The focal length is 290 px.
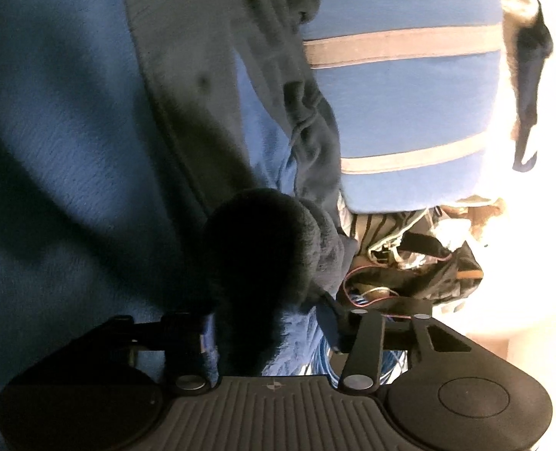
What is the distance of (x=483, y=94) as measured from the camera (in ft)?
1.06

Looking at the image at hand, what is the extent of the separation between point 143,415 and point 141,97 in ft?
0.41

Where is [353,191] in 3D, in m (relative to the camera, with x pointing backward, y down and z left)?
(-0.544, -0.067, -0.150)

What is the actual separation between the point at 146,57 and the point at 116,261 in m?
0.10

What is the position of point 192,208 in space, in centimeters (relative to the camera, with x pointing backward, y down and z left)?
(-15.9, -1.0, 5.0)

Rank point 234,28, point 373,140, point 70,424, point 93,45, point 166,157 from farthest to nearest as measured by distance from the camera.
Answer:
point 373,140, point 234,28, point 166,157, point 93,45, point 70,424

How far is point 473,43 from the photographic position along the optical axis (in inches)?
10.00

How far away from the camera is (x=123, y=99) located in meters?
0.10

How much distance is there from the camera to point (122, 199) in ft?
0.36

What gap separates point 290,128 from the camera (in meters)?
0.30

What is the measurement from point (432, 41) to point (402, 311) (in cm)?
58.4

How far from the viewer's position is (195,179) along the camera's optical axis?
152 millimetres

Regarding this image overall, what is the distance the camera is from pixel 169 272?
0.15 m

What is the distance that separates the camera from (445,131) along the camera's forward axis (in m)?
0.39

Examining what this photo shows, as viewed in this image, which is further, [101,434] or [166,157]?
[166,157]

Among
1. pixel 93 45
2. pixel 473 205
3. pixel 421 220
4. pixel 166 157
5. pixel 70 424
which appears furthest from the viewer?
pixel 473 205

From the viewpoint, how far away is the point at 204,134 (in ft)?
0.49

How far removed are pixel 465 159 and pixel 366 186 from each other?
8.23 inches

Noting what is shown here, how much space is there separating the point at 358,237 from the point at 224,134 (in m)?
0.52

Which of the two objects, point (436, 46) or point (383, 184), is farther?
point (383, 184)

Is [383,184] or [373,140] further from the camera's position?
[383,184]

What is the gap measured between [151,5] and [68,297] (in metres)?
0.14

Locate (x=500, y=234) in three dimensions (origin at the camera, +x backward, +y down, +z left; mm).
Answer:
(-813, 27, -831)
